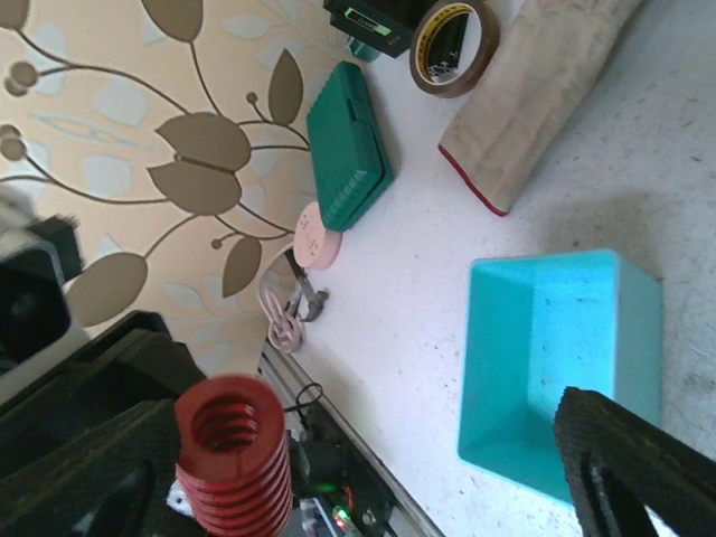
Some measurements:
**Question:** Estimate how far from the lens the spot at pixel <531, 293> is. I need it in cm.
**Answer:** around 35 cm

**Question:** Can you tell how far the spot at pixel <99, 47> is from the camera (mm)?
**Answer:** around 547 mm

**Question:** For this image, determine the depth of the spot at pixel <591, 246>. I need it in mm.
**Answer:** around 318 mm

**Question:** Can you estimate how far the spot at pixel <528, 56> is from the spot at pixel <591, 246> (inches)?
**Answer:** around 7 in

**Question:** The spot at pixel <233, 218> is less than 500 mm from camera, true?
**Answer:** no

